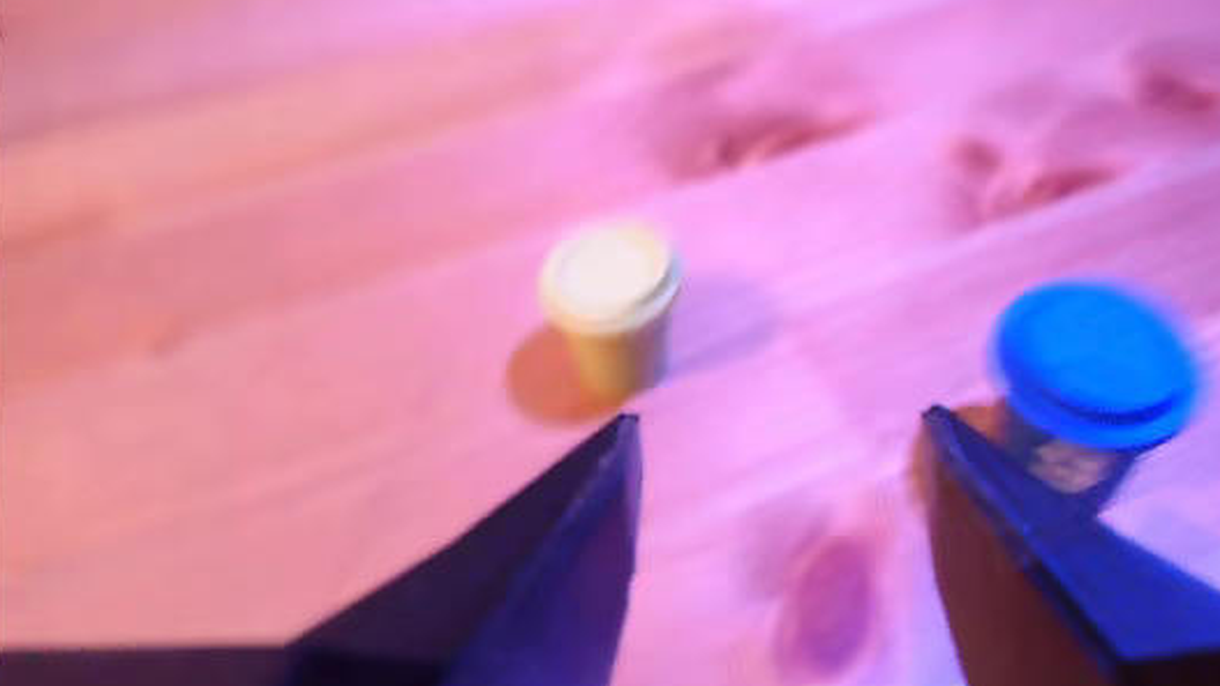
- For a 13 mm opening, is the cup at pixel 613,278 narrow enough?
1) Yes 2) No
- 2)
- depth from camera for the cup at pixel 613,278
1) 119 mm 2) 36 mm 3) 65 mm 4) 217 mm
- 4)
